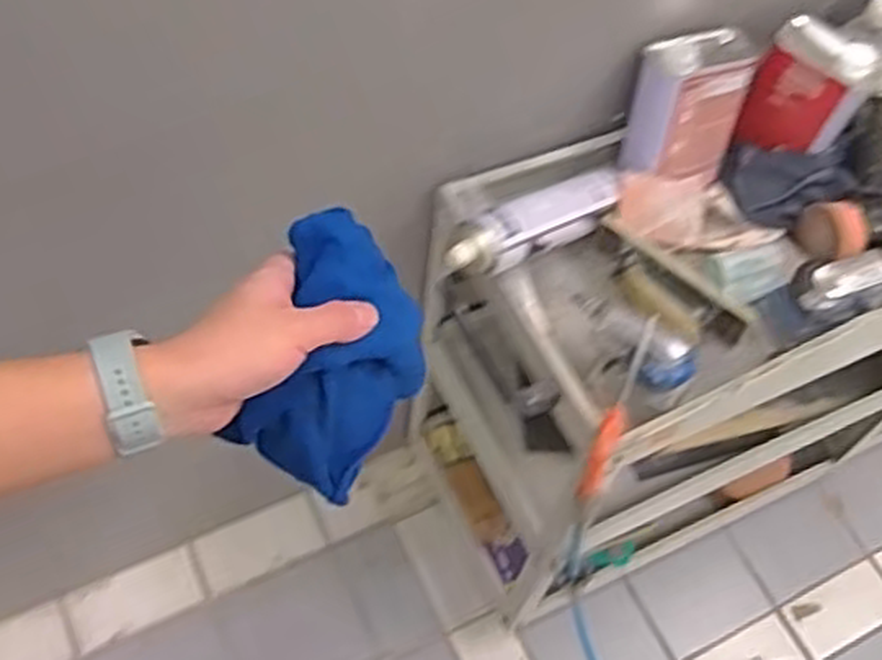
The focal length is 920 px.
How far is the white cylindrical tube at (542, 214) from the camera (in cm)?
98.6
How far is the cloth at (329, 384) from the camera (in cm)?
58.5
